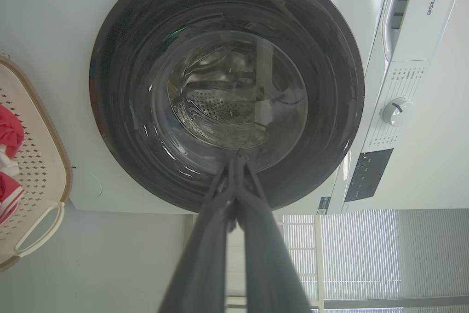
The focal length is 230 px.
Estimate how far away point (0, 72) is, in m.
0.34
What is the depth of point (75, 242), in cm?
65.4
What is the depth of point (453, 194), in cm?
60.2
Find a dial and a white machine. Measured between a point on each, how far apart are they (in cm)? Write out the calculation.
Dial: at (399, 110), depth ~ 43.4 cm
White machine: at (39, 24), depth ~ 37.2 cm
Offset in the image plane ~ 67.8 cm
Depth offset = 43.4 - 37.2 = 6.2 cm
Straight-line distance = sqrt(offset in the image plane**2 + depth offset**2) = sqrt(67.8**2 + 6.2**2) = 68.1 cm
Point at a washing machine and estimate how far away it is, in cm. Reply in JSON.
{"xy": [188, 78], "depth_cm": 46.1}
